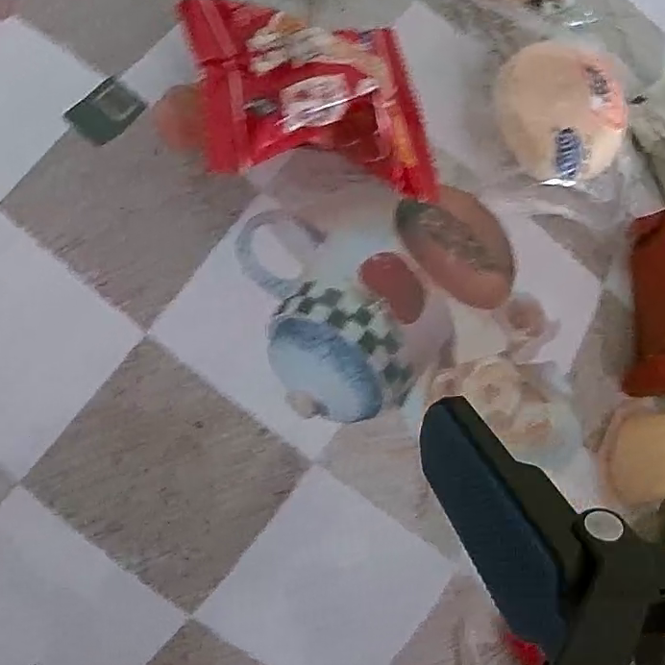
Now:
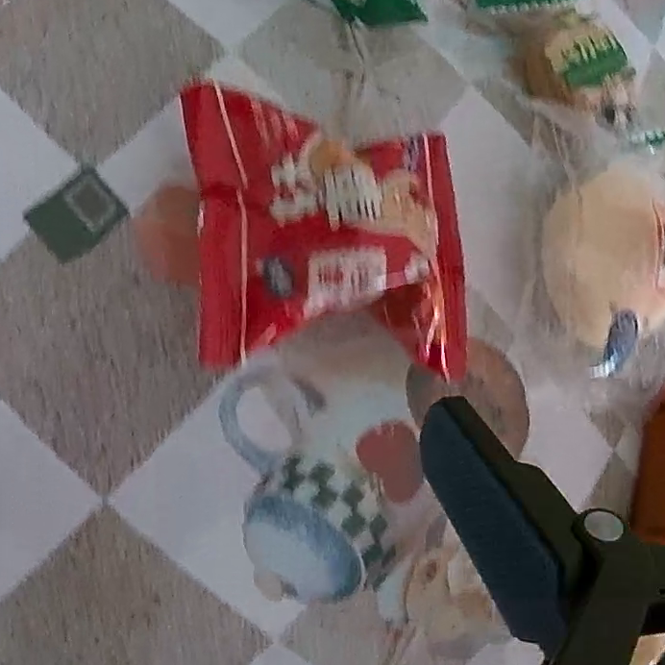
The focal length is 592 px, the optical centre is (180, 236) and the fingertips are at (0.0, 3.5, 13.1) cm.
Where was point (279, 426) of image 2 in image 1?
[289, 257]
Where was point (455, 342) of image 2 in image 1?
[422, 168]
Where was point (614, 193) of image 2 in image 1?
[541, 49]
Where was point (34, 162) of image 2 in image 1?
[68, 79]
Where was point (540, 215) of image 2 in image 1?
[488, 89]
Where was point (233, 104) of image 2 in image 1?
[215, 6]
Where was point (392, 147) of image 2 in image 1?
[348, 33]
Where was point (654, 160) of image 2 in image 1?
[587, 39]
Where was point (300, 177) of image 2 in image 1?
[270, 41]
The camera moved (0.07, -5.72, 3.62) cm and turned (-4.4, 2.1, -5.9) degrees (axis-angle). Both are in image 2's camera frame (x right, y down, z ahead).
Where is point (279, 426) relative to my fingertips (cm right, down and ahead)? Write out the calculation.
In image 1: (289, 257)
Lens distortion: small
Corrected for the turn = (289, 257) rotated by (4.4, -2.1, 5.9) degrees = (266, 222)
Shift in y = 222 - 426 = -204 px
Pixels from centre = 222 - 236 = -14 px
Depth = (focal length * move down - pixels from centre * move ahead) / shift = (592 * (-5.72) - (-14) * 3.62) / (-204) = (-3386.24 - (-50.68)) / (-204) = -3335.56 / (-204) = 16.4 cm
Right of the camera ~ 2.9 cm
Down from the camera ~ 5.5 cm
From the fingertips = (right, down, depth) - fingertips = (2.9, 5.5, 16.4) - (0.0, 3.5, 13.1) = (2.9, 2.0, 3.3) cm
Between the fingers? no
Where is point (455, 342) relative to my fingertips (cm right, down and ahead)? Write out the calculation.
In image 1: (422, 168)
Lens distortion: large, but it has little effect on this depth
Corrected for the turn = (422, 168) rotated by (4.4, -2.1, 5.9) degrees = (407, 147)
Shift in y = 147 - 342 = -195 px
Pixels from centre = 147 - 236 = -89 px
Depth = (focal length * move down - pixels from centre * move ahead) / shift = (592 * (-5.72) - (-89) * 3.62) / (-195) = (-3386.24 - (-322.18)) / (-195) = -3064.06 / (-195) = 15.7 cm
Right of the camera ~ 8.0 cm
Down from the camera ~ 3.1 cm
From the fingertips = (right, down, depth) - fingertips = (8.0, 3.1, 15.7) - (0.0, 3.5, 13.1) = (8.0, -0.4, 2.6) cm
Between the fingers? no
